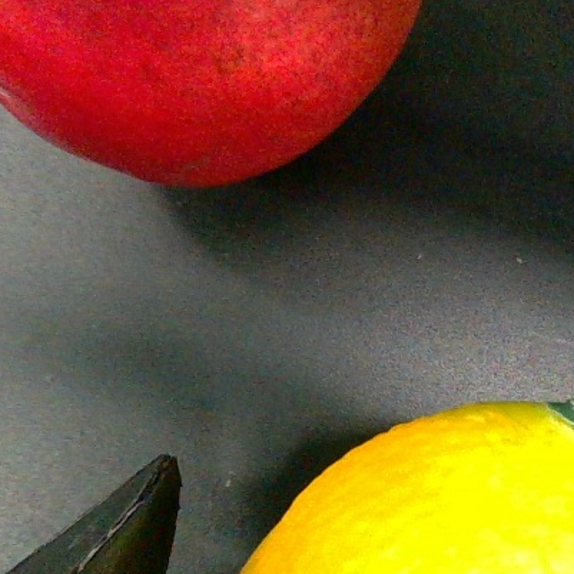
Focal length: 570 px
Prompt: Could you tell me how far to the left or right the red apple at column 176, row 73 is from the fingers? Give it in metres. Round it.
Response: It comes to 0.03 m to the left.

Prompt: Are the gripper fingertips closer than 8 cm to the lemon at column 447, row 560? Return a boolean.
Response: true

